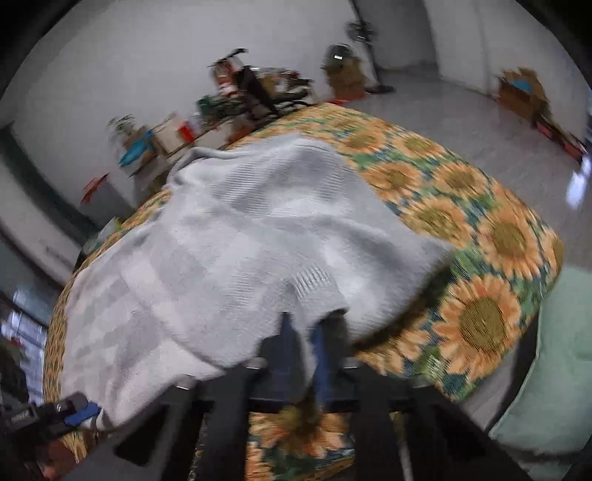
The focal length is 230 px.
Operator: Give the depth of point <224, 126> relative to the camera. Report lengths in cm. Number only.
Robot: 184.2
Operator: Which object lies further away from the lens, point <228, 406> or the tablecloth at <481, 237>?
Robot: tablecloth at <481, 237>
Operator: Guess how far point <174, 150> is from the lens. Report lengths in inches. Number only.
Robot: 72.1
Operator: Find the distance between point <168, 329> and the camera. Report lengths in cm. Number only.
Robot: 18.9
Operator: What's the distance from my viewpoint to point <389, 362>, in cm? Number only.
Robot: 14.1
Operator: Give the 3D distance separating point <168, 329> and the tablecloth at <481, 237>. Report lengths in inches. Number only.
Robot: 12.2
